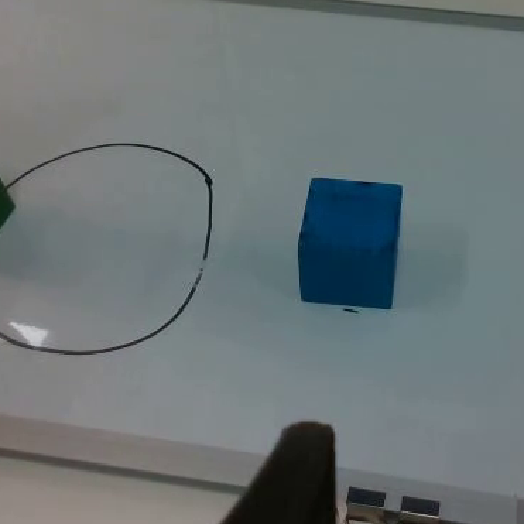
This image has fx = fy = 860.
Q: What width must the gripper clear to close on the blue cube seen at (349, 242)? In centimetres, please. Reply in plain English.
A: The span of the blue cube seen at (349, 242) from edge to edge is 5.0cm.
Q: So how far away from us is the blue cube seen at (349, 242) in this picture? In centimetres, please. Reply in plain English.
A: Judging by eye, the blue cube seen at (349, 242) is 43.0cm from the camera.
